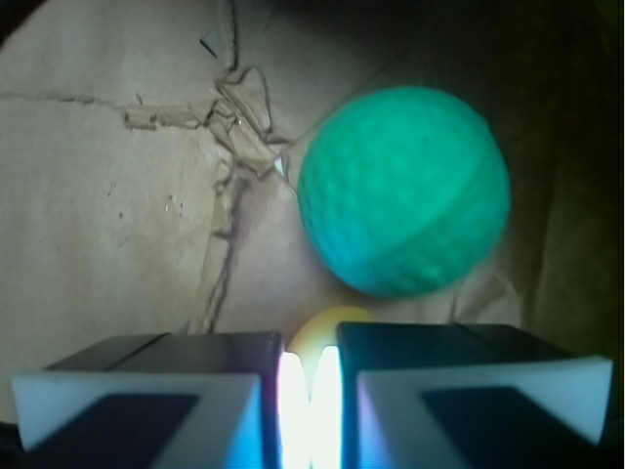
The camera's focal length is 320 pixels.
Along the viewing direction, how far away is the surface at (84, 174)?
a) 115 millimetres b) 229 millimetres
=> a)
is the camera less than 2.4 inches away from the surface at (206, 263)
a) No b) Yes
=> a)
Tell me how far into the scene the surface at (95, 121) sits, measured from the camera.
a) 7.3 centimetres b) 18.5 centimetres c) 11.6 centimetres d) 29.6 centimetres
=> c)
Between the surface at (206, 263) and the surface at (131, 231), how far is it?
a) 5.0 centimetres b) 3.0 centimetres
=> b)
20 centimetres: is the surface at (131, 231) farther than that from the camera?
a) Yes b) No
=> b)
